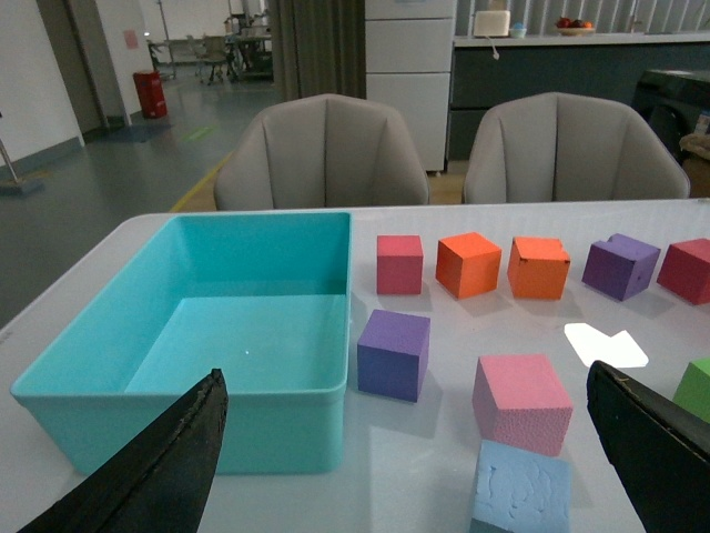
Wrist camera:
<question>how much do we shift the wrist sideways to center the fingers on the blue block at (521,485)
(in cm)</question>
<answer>Measured sideways from the fingers, the position of the blue block at (521,485) is 9.7 cm right.</answer>
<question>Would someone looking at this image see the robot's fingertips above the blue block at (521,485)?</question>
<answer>Yes.</answer>
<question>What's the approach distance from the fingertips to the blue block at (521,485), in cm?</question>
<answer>Looking down the gripper's axis, the fingertips are behind the blue block at (521,485) by 9.6 cm.</answer>
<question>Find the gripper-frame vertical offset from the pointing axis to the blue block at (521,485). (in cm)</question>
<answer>In the wrist view, the vertical jog that puts the tool tip in line with the blue block at (521,485) is 18.6 cm down.</answer>
